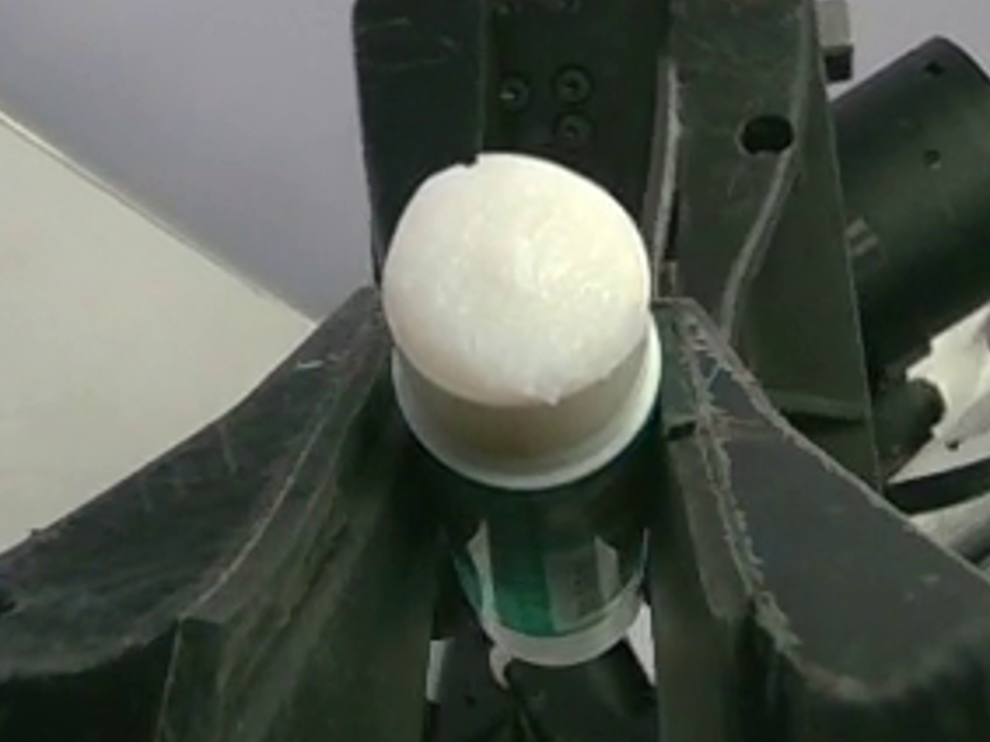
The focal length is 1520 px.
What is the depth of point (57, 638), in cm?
6.6
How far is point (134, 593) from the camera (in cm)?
7.5
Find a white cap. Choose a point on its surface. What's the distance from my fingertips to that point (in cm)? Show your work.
Where the fingertips would meet: pixel (533, 327), depth ≈ 14.9 cm
White cap: pixel (515, 285), depth ≈ 9.8 cm
Ahead = object depth - fingertip depth = 9.8 - 14.9 = -5.1 cm
Right of the fingertips ≈ 0.1 cm
Down from the fingertips ≈ -0.9 cm
Total distance = sqrt(ahead^2 + right^2 + down^2) = sqrt((-5.1)^2 + 0.1^2 + (-0.9)^2) = 5.2 cm
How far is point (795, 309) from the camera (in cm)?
22.5
